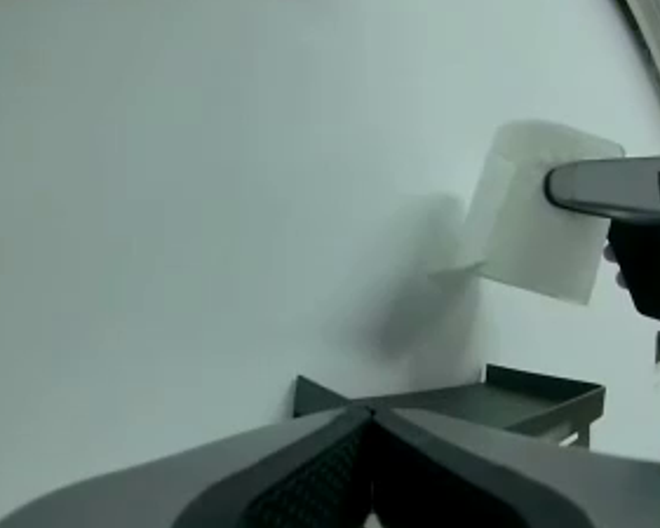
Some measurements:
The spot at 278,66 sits 8 inches from the camera.
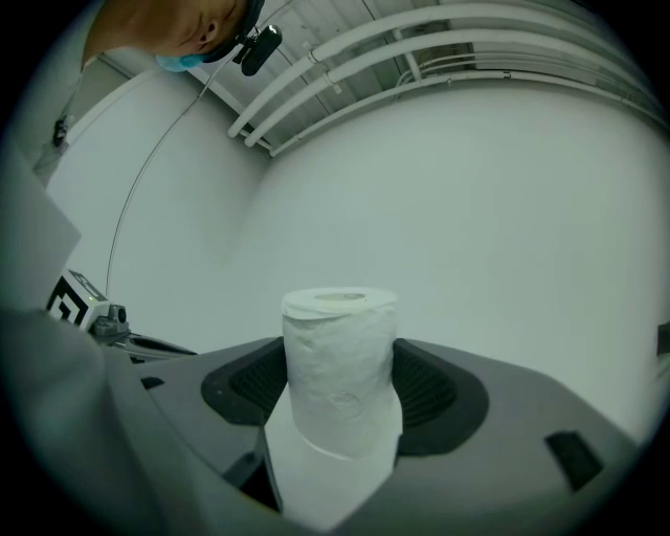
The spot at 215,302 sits 35 inches from the camera.
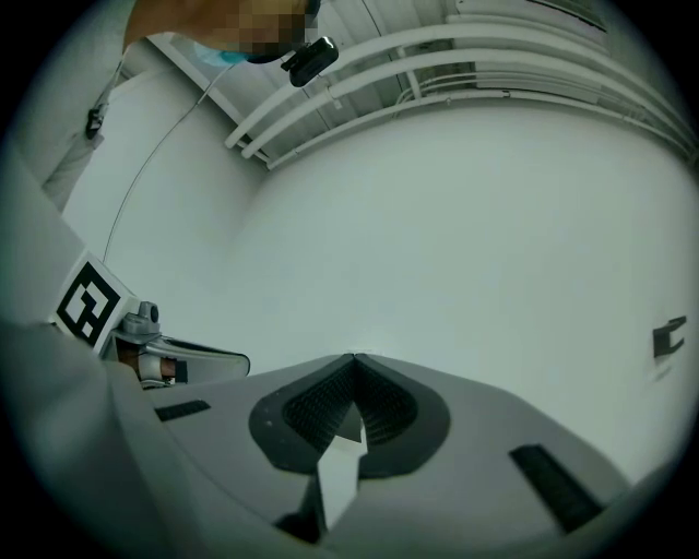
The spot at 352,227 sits 24 inches from the camera.
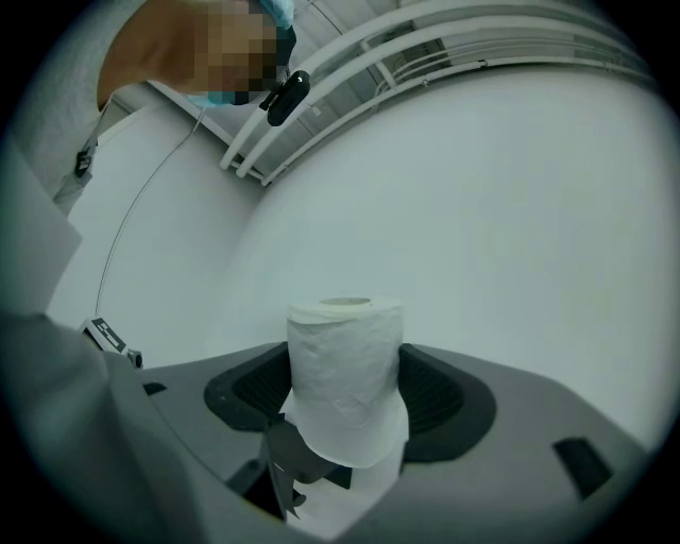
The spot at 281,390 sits 3 inches from the camera.
